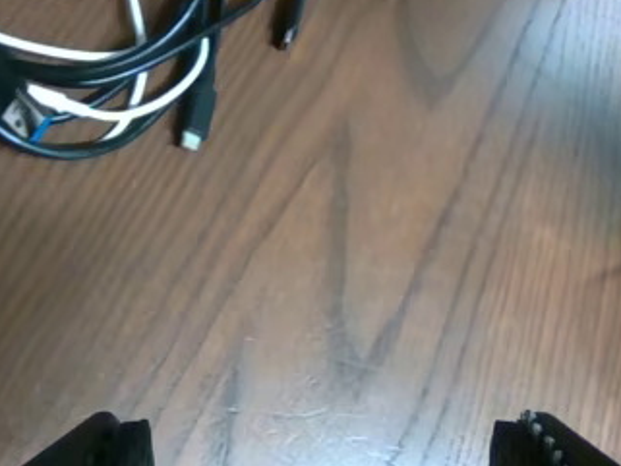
Prompt: How much distance separates the camera from the spot at <409, 414>, in inches? Just the number.
Response: 9.9

Prompt: How much distance separates the camera from the spot at <22, 136>, in inches? Just the number.
Response: 8.3

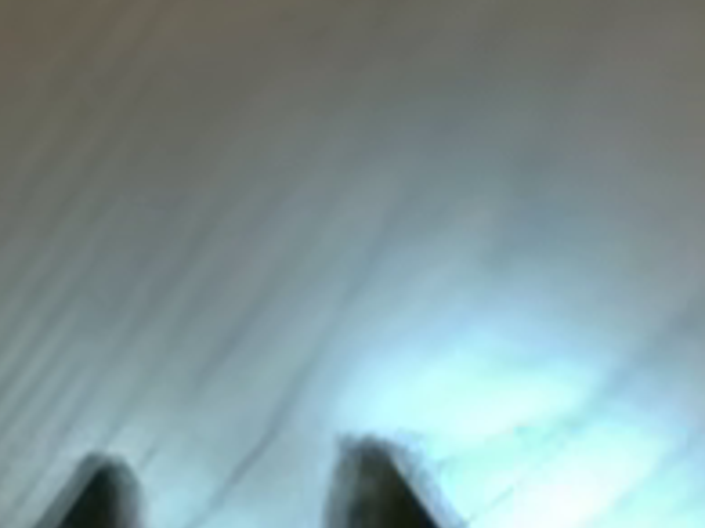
Prompt: How much distance separates the camera from the spot at <215, 142>, in inches? Just the number.
Response: 8.4

Prompt: How much distance separates the camera from the spot at <663, 291>, in inches? Just the number.
Response: 9.6

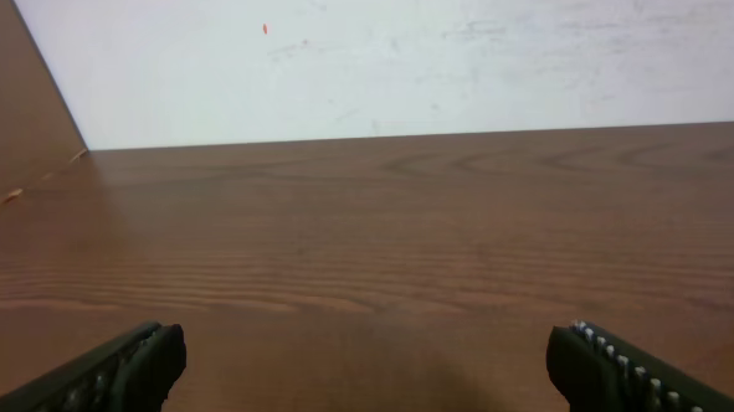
Prompt: How much distance separates the camera from the spot at <491, 240>, in inches? Just the number.
Response: 15.2

Prompt: How much distance separates the camera from the spot at <342, 356>, in inches? Just the number.
Response: 11.4

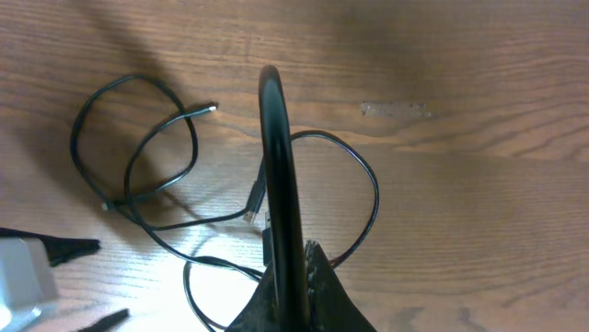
Prompt: How much distance separates the camera from the spot at <179, 264>, in inches? Just the number.
Response: 12.6

Prompt: How much distance separates the camera from the spot at <395, 173>, in inches? Just the number.
Response: 13.2

